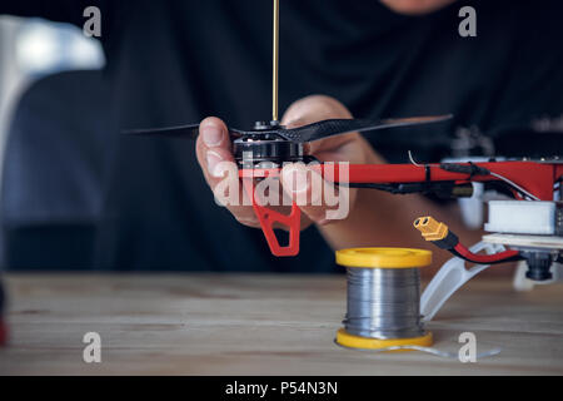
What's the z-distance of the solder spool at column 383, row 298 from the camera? 34.0 cm
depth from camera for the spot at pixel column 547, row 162 36.0 cm
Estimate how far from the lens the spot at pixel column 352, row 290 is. 34.9 cm
